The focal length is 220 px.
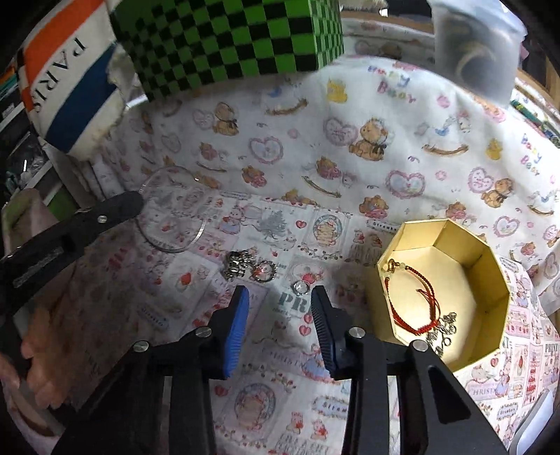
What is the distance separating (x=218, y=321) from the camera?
3.37 inches

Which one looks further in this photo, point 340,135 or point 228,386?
point 340,135

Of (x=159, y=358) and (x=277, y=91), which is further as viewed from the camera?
(x=277, y=91)

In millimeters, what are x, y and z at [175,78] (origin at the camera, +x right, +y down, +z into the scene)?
(-88, -133, 129)

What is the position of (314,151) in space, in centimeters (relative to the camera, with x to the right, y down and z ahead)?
(2.9, -7.3, 17.5)

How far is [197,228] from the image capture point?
22.2 cm

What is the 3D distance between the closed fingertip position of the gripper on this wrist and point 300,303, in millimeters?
39

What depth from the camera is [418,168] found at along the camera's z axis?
5.56 inches

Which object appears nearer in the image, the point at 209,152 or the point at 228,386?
the point at 228,386

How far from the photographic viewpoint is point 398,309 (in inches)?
5.57

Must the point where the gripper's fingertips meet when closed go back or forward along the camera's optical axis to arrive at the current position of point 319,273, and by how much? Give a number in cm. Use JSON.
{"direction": "forward", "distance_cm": 4.6}

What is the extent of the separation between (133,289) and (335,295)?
19.8 cm

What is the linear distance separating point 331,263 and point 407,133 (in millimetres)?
123

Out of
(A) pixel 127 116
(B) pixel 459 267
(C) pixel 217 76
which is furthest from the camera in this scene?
(A) pixel 127 116

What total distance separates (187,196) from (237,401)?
0.247 meters

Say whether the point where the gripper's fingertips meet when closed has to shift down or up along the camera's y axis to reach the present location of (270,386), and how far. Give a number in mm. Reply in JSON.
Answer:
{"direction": "down", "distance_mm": 67}

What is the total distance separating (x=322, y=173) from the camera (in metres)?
0.189

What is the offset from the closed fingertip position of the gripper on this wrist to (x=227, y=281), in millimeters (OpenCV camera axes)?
(-47, 3, 51)

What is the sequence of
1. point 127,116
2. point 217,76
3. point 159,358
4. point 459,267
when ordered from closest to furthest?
point 159,358 → point 217,76 → point 459,267 → point 127,116

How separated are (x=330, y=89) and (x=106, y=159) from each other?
0.444m

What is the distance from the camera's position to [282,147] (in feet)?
0.603

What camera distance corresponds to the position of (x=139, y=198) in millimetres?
133

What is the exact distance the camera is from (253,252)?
0.646 ft

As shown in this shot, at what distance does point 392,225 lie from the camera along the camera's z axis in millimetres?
192

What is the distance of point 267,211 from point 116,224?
0.149m

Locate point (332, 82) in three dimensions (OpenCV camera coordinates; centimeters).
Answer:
(3.6, -10.7, 11.9)

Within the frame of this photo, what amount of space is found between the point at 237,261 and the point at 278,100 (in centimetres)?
14.3
